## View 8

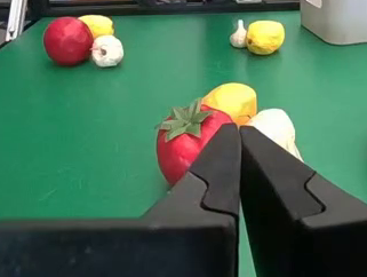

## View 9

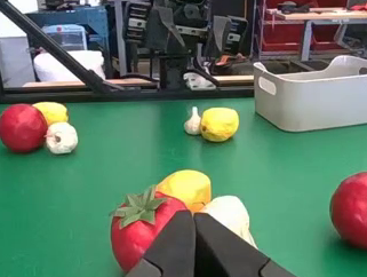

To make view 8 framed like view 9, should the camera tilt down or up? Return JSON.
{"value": "up"}

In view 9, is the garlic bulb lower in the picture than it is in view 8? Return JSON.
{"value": "yes"}

